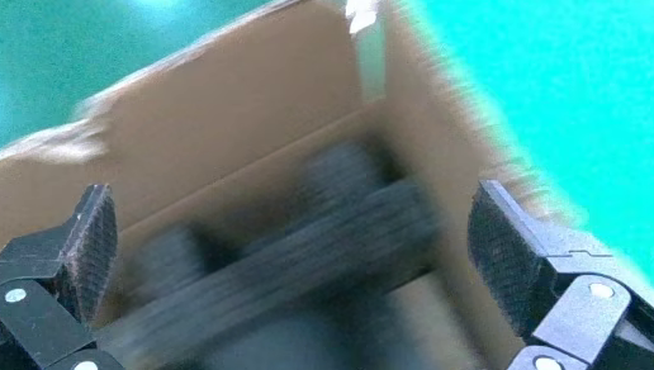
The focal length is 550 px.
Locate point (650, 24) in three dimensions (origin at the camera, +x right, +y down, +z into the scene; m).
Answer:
(0.230, -0.116, 0.424)

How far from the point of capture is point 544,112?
1.363 feet

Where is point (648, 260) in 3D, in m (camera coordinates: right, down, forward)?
(0.209, 0.049, 0.391)

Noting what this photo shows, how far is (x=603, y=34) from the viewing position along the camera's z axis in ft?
1.394

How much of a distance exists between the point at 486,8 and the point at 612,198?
16.5cm

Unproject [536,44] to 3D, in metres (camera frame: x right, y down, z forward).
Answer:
(0.153, -0.104, 0.427)

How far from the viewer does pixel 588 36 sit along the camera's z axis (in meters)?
0.425

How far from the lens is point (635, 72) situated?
417 millimetres

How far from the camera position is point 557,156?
0.408 meters

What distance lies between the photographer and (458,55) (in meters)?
0.430

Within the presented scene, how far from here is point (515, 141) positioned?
0.412m

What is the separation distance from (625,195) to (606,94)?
73 mm

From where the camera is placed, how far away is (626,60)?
1.377ft

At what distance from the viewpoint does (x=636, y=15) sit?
0.426m
